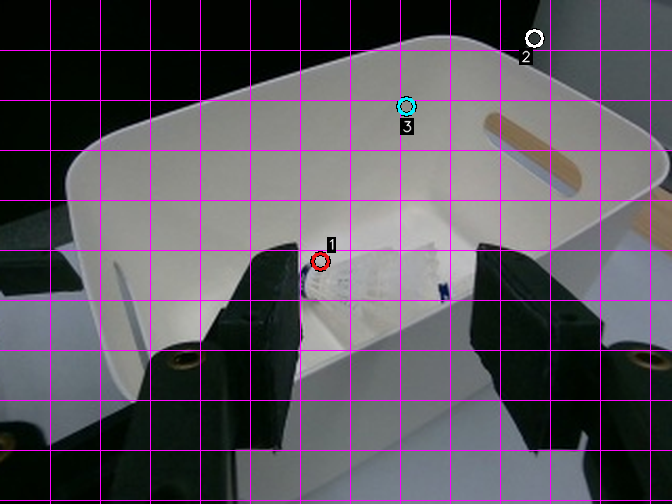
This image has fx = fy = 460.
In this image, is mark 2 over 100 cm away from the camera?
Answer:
Yes.
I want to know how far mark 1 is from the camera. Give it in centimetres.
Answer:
36.4
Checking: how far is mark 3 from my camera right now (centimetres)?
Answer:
32.9
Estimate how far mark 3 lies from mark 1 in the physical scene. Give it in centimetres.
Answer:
13.4
